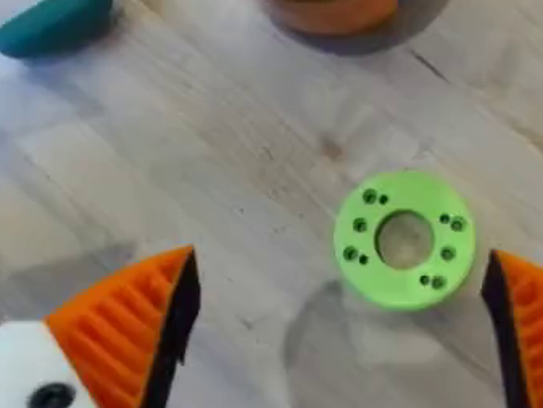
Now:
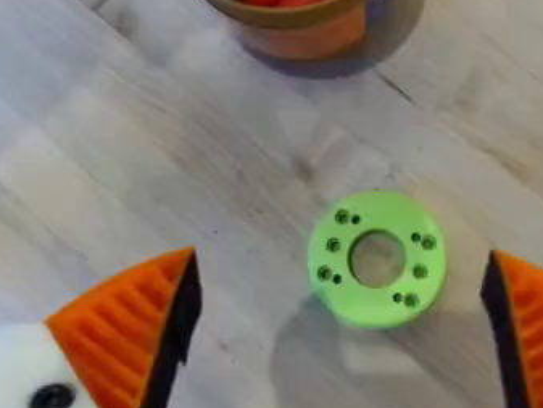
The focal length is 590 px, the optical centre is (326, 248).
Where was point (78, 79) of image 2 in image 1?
[106, 54]
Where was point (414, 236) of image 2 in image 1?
[443, 217]
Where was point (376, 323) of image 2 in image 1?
[401, 305]
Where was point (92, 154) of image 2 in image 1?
[120, 129]
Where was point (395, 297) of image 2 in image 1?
[422, 279]
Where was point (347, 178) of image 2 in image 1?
[375, 156]
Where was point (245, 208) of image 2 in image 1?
[271, 186]
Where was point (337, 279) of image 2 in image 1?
[363, 260]
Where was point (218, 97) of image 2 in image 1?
[245, 73]
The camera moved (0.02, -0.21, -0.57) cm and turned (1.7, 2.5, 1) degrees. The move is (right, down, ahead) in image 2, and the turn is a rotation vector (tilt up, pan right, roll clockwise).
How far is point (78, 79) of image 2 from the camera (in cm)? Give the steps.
In image 1: (106, 54)
Lens distortion: small
Without the rotation = (106, 54) rotated by (-1.7, -2.5, -1) degrees = (75, 74)
Disparity in y = 74 - 79 = -5 px, too small to triangulate
Depth: about 43.5 cm
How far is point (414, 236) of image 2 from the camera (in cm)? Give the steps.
In image 1: (443, 217)
Lens distortion: small
Without the rotation = (443, 217) rotated by (-1.7, -2.5, -1) degrees = (416, 233)
Disparity in y = 233 - 236 = -3 px, too small to triangulate
Depth: about 38.3 cm
